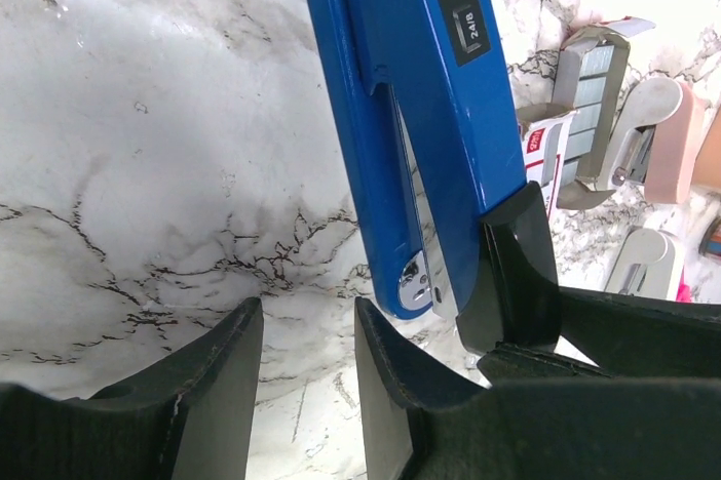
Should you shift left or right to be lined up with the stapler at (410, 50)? For the stapler at (410, 50), it's right.
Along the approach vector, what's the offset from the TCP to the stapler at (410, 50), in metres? Estimated 0.024 metres.
